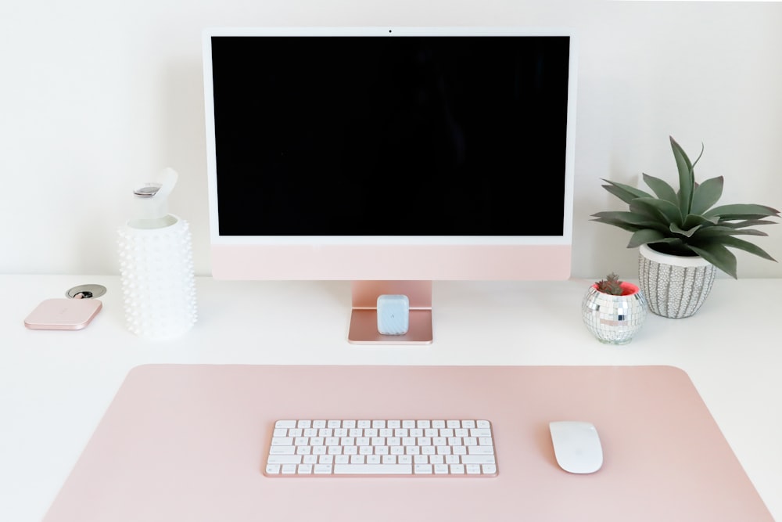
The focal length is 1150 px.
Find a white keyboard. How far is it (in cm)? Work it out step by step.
Pixel: (382, 449)
Endpoints: (269, 449), (493, 448)
Size in the image = √((493 - 269)² + (449 - 448)²) = 224 px
Physical size ≈ 27.6 cm
Depth = focal length · physical size / size in the image = 1150 · 27.6 / 224 = 141.7 cm
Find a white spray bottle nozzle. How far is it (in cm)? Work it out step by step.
Pixel: (156, 196)
Endpoints: (141, 219), (173, 169)
Size in the image = √((173 - 141)² + (219 - 169)²) = 59 px
Physical size ≈ 8.6 cm
Depth = focal length · physical size / size in the image = 1150 · 8.6 / 59 = 167.6 cm
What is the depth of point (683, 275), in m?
1.704
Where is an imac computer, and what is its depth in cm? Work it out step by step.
Pixel: (391, 158)
Endpoints: (206, 158), (572, 161)
Size in the image = √((572 - 206)² + (161 - 158)²) = 366 px
Physical size ≈ 51.5 cm
Depth = focal length · physical size / size in the image = 1150 · 51.5 / 366 = 161.8 cm
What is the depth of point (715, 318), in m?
1.747
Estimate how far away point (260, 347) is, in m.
1.657
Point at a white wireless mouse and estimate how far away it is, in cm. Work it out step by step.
Pixel: (576, 446)
Endpoints: (557, 421), (596, 470)
Size in the image = √((596 - 557)² + (470 - 421)²) = 63 px
Physical size ≈ 7.7 cm
Depth = focal length · physical size / size in the image = 1150 · 7.7 / 63 = 140.6 cm
